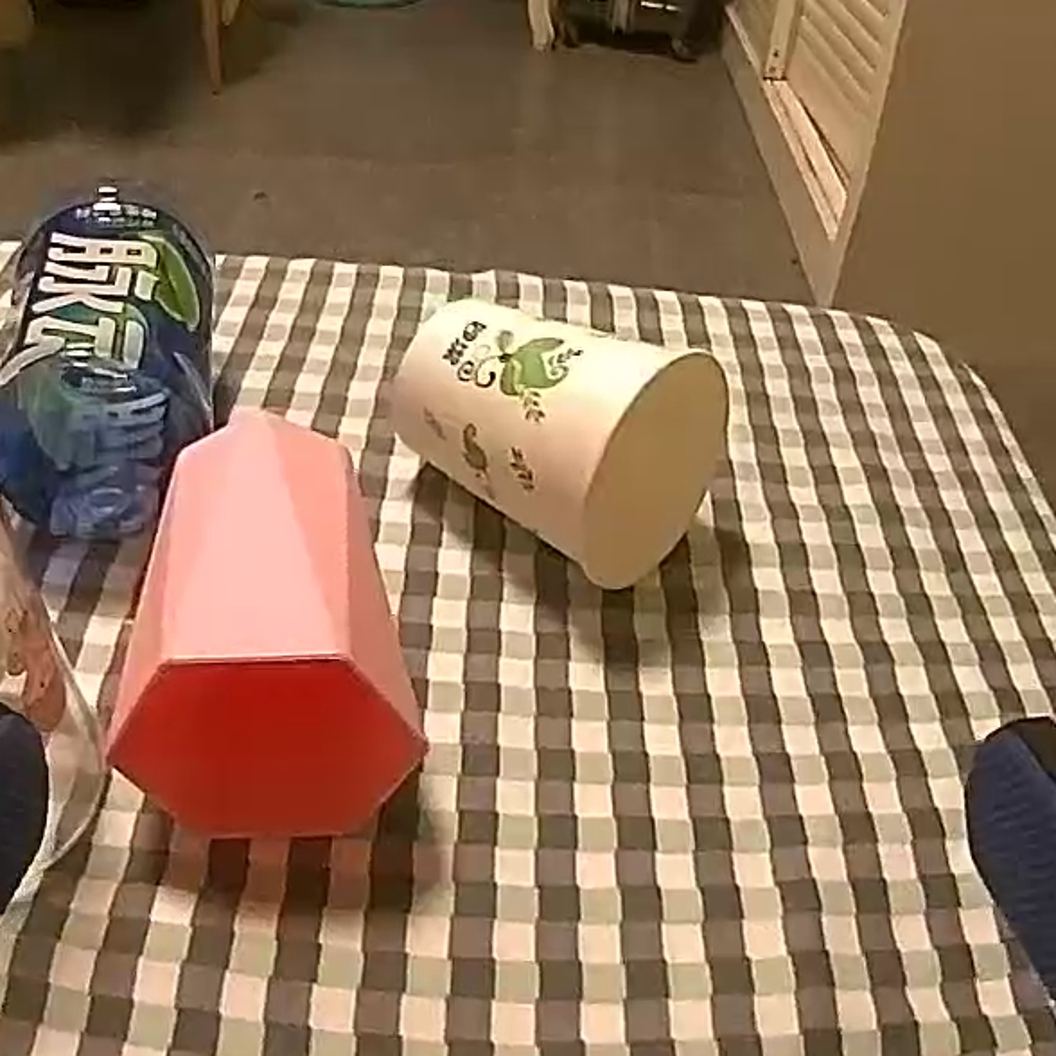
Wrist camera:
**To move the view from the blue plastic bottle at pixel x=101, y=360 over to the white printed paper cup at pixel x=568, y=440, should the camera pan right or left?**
right

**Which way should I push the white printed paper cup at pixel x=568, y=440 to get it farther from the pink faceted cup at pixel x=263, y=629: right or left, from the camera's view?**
right

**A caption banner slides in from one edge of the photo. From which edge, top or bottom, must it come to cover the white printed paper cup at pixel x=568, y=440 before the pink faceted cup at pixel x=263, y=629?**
top

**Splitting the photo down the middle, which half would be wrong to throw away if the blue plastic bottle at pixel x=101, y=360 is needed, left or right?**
left

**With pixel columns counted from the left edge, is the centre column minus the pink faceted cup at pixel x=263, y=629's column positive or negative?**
positive

